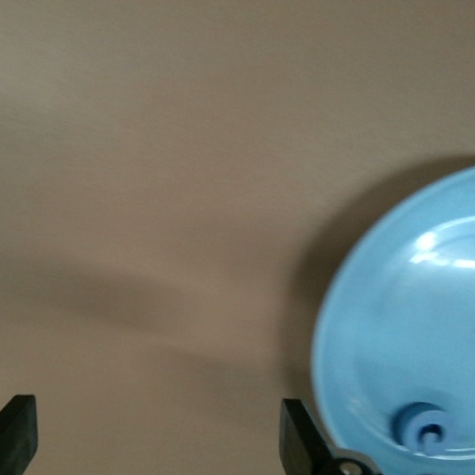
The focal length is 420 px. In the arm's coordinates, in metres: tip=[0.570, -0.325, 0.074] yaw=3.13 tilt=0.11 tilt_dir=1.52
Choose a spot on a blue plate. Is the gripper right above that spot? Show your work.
Blue plate: at (439, 310)
Spot straight below the gripper: (168, 341)
Offset right in the picture ≈ 0.155 m
Offset up in the picture ≈ 0.017 m
Picture right, in the arm's axes = (cos(yaw), sin(yaw)) = (cos(3.13), sin(3.13)) = (-1.000, 0.012)
Picture up, in the arm's axes = (-sin(yaw), cos(yaw)) = (-0.012, -1.000)
Move = offset right × picture right + offset up × picture up = 0.155 × (-1.000, 0.012) + 0.017 × (-0.012, -1.000) = (-0.155, -0.015) m
New position = tip + move = (0.570, -0.325) + (-0.155, -0.015) = (0.415, -0.340) m
Distance to move = √((-0.155)² + (-0.015)²) = 0.156 m
Lined up (within 0.02 m)? 0.156 ≥ 0.02, so no
